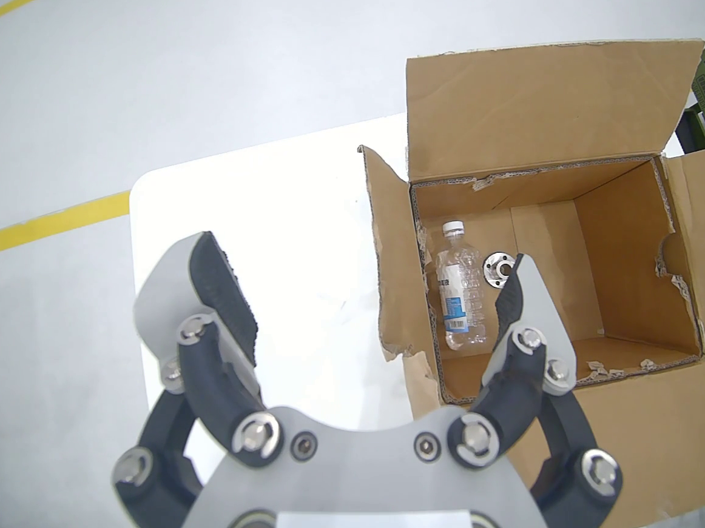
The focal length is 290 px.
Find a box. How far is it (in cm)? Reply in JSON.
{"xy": [622, 247], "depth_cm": 38.5}
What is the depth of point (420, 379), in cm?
19.8
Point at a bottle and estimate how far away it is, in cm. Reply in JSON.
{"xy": [460, 296], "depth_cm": 40.8}
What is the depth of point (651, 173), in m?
0.325
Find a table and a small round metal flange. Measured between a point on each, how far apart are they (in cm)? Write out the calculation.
Table: at (247, 203), depth ≈ 49.1 cm
Small round metal flange: at (499, 270), depth ≈ 45.7 cm
Offset in the image plane ≈ 42.9 cm
Depth offset = 49.1 − 45.7 = 3.4 cm
Total distance = √(offset in the image plane² + depth offset²) = √(42.9² + 3.4²) = 43.0 cm
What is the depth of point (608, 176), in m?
0.372
